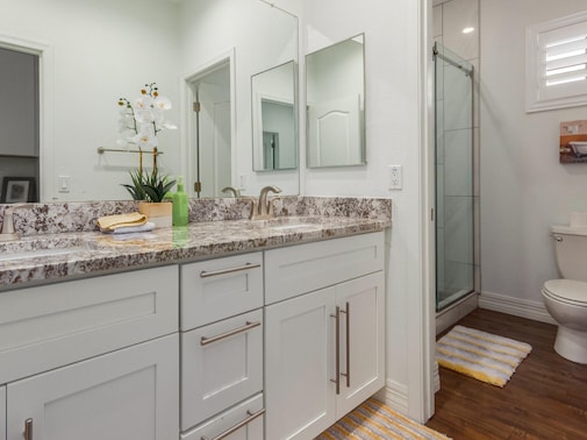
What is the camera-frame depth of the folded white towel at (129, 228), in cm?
123.8
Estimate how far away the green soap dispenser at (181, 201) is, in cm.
152.1
